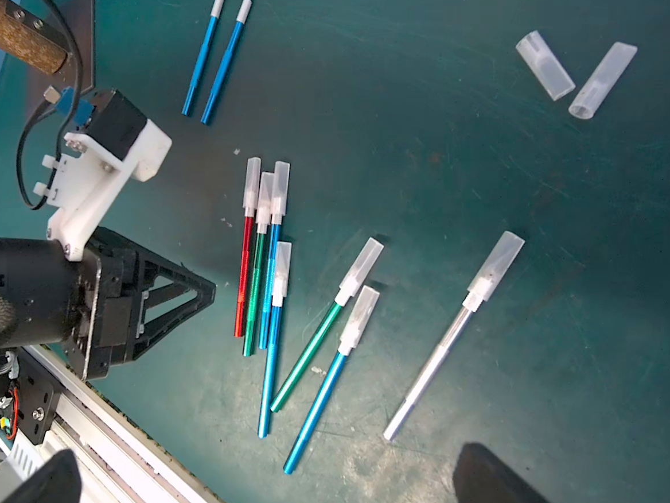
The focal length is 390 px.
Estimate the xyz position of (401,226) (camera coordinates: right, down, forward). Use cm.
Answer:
(4.3, -1.6, 28.5)

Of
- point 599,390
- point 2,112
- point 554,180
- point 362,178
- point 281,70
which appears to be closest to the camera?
point 599,390

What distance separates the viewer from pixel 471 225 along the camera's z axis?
271 mm

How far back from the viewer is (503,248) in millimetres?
258

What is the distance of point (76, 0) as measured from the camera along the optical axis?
1.513ft

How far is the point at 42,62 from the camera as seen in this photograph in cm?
42.2

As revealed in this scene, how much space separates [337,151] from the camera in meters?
0.308

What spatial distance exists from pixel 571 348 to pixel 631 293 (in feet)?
0.128

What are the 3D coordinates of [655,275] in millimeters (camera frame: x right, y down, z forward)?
(163, 12, 240)

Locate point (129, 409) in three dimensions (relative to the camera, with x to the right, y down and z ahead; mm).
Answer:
(-200, 143, 343)

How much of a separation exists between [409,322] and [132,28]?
16.75 inches

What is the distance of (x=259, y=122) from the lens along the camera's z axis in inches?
13.23

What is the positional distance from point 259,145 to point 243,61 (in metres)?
0.082

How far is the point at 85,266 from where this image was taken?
0.623 ft

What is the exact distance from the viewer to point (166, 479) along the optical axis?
0.319 meters

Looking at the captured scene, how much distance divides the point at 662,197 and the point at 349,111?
0.621 feet

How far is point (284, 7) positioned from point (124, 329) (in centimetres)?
29.0

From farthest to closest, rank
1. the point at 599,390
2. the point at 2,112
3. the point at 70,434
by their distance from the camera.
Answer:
the point at 2,112, the point at 70,434, the point at 599,390

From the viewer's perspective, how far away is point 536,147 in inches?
10.46

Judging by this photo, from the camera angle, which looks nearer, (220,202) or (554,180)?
(554,180)

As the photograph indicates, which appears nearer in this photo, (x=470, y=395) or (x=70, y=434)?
(x=470, y=395)

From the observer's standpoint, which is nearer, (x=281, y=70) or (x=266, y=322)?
(x=266, y=322)

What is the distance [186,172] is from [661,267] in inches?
13.51
